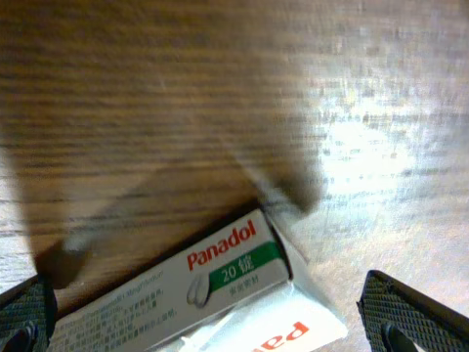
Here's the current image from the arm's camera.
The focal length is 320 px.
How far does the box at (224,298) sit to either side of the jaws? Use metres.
0.004 m to the right

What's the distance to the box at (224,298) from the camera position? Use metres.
0.077 m

